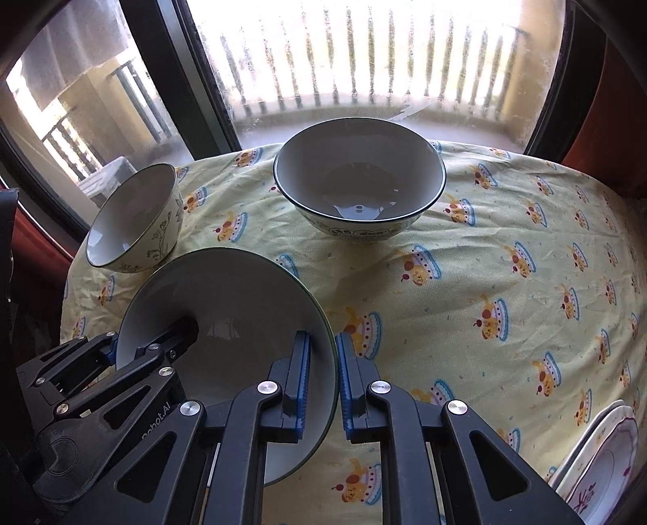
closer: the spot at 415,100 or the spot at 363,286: The spot at 363,286.
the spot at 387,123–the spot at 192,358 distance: 24 cm.
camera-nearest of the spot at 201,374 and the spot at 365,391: The spot at 365,391.
